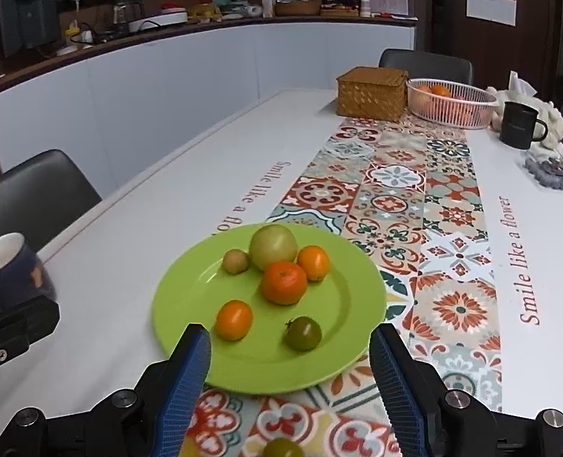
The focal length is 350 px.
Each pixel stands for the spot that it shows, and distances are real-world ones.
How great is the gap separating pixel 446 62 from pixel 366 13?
867 millimetres

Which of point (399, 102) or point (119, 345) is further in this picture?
point (399, 102)

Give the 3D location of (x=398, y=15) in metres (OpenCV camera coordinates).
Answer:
(0.667, -1.238, 1.684)

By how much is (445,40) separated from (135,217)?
217.5cm

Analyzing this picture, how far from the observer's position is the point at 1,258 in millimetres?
308

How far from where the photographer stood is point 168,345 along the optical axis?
280mm

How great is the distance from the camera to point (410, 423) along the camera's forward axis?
7.5 cm

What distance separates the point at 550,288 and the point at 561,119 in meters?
0.69

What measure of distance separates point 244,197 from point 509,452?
48.8 centimetres

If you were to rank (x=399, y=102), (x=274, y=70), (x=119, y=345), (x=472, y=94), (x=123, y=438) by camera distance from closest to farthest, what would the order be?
(x=123, y=438) → (x=119, y=345) → (x=399, y=102) → (x=472, y=94) → (x=274, y=70)

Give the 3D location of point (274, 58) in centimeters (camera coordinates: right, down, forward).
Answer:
(-4.5, -98.2, 186.8)

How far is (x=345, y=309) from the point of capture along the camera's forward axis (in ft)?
1.04

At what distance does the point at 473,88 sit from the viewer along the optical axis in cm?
85.8

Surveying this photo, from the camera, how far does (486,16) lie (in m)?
1.62

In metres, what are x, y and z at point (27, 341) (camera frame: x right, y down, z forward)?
(-0.103, 0.045, 0.109)

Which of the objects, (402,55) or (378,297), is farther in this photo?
(402,55)

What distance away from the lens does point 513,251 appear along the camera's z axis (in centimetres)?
38.1

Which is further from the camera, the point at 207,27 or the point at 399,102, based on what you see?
the point at 207,27

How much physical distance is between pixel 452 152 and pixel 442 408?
673 mm

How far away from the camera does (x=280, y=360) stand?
10.87 inches

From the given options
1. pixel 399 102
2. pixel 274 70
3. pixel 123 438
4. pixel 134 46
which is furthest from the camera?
pixel 274 70

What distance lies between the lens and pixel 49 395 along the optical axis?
24.8cm

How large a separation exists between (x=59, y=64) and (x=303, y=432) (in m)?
1.12
